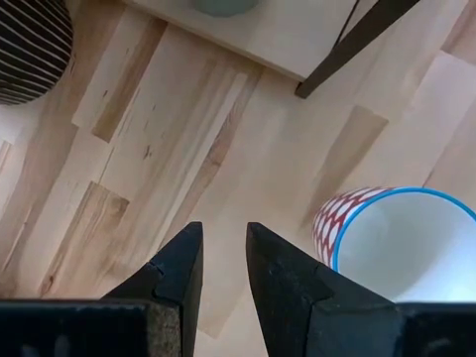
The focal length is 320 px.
fingertips nearer the red-and-white checked mug or the dark metal bar at (x=370, y=28):
The dark metal bar
